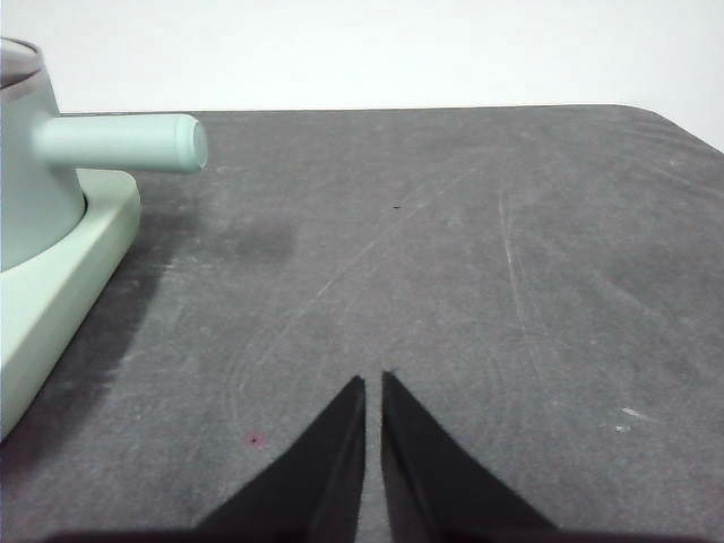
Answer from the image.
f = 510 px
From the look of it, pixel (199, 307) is 333 millimetres from the camera.
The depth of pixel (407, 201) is 466 millimetres.
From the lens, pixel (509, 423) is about 258 millimetres away.
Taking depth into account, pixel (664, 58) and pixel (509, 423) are 641 millimetres apart.
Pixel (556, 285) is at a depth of 358 millimetres.
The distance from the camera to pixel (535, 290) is 354 millimetres.
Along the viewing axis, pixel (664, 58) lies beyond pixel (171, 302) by 344 millimetres.
